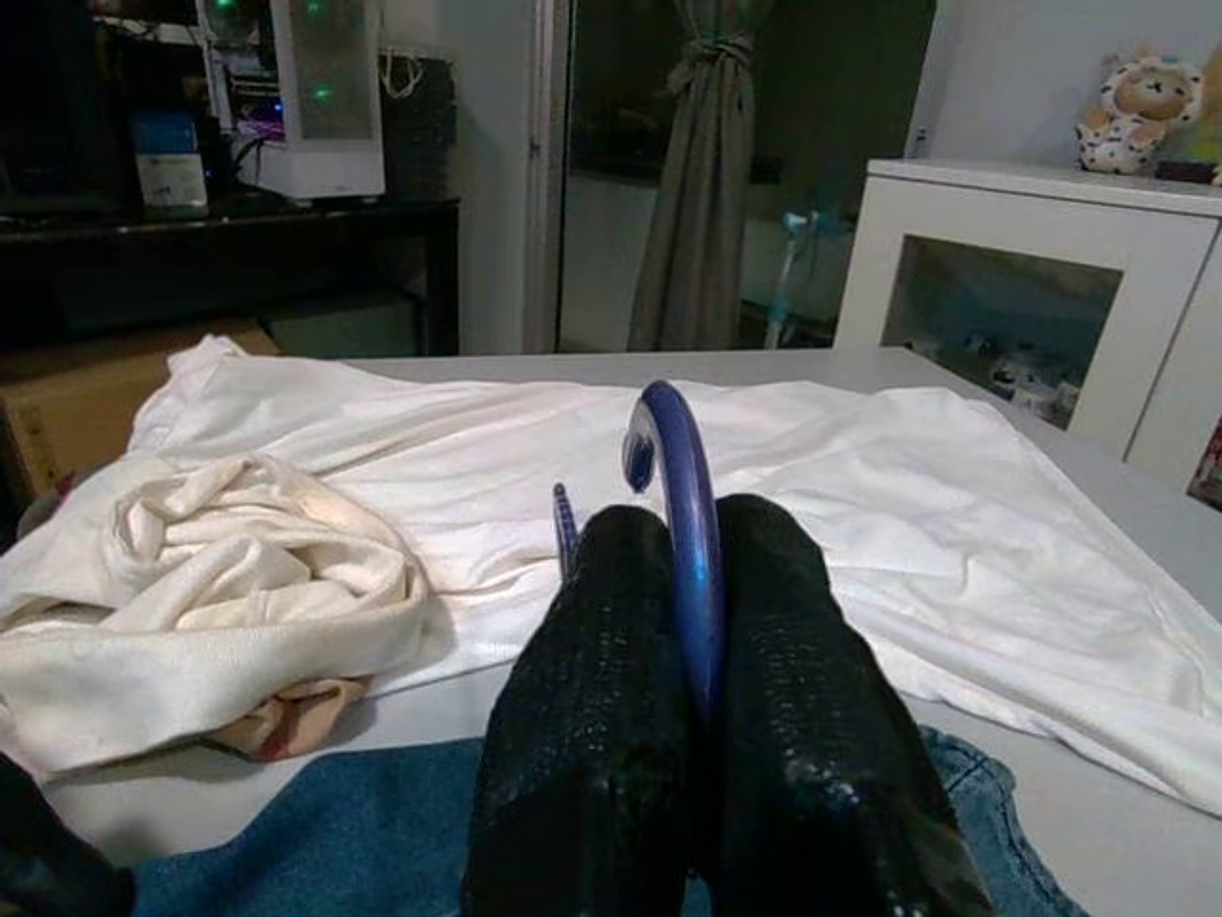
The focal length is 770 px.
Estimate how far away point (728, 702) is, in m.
0.064
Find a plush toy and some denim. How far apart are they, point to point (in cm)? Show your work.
Plush toy: pixel (1152, 96), depth ≈ 99.5 cm
Denim: pixel (363, 835), depth ≈ 23.0 cm
Difference across the image ≈ 96.8 cm
Depth difference = 99.5 - 23.0 = 76.5 cm
Straight-line distance = sqrt(difference across the image^2 + depth difference^2) = sqrt(96.8^2 + 76.5^2) = 123.4 cm
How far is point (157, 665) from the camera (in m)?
0.270
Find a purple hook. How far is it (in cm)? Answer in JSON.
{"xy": [663, 430], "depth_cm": 8.5}
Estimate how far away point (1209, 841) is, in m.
0.292
